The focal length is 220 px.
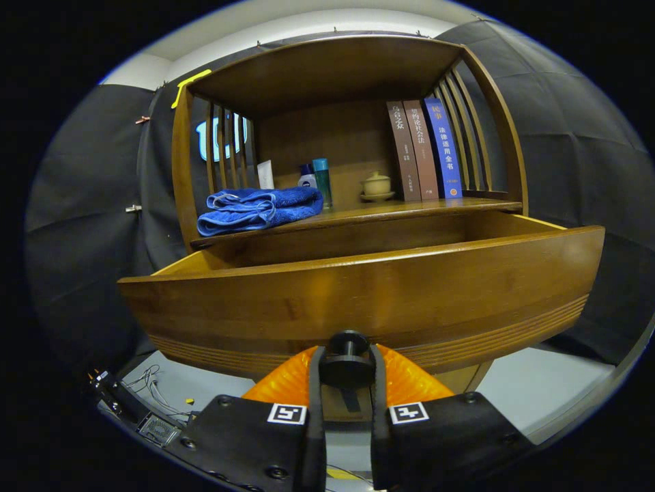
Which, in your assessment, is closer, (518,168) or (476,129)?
(518,168)

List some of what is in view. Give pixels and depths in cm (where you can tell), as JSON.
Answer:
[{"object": "folded towel", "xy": [260, 207], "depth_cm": 31.6}, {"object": "countertop", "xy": [427, 207], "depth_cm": 29.4}, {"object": "drawer", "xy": [358, 301], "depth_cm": 13.5}, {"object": "knob", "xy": [347, 362]}]

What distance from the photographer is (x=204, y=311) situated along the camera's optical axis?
15.4 centimetres

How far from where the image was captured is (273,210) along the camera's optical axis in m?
0.284

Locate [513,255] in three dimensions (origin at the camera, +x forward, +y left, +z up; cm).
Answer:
(11.4, -12.7, -0.6)

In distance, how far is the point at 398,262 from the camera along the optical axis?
0.128 m

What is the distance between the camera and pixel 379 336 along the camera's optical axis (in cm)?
13.8

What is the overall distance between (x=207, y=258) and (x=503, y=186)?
1082mm

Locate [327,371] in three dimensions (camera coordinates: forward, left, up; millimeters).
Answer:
(104, 2, -78)

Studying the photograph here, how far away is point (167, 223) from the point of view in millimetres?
1071

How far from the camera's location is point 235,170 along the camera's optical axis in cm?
48.8

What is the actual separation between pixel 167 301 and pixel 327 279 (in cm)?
15.4

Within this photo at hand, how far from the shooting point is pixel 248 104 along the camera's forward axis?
456mm

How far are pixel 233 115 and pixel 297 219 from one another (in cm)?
43.2

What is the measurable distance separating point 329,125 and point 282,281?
605mm

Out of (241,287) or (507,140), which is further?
(507,140)

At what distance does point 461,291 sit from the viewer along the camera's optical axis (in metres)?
0.126

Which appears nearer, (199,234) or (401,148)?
(199,234)
